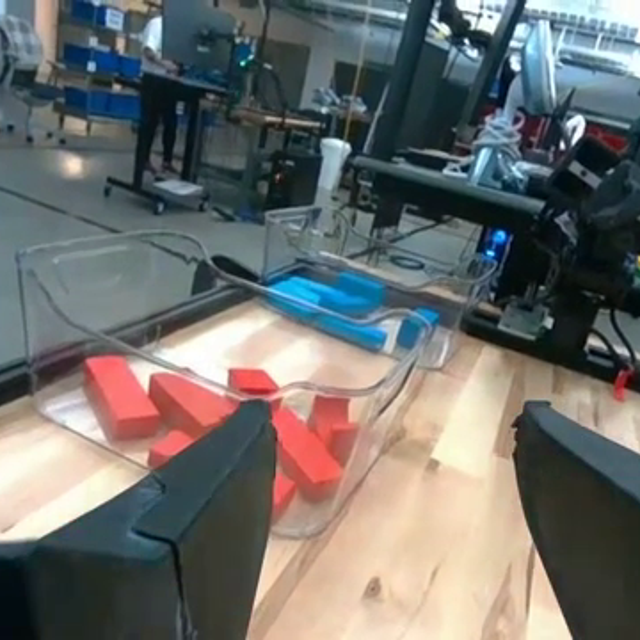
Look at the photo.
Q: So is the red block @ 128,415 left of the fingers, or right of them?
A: Left, that's it.
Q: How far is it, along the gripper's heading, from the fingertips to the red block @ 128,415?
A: About 24.0 cm, forward only.
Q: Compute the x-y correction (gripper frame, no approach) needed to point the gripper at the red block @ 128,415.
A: Move the gripper 15.4 cm left and 13.0 cm down.
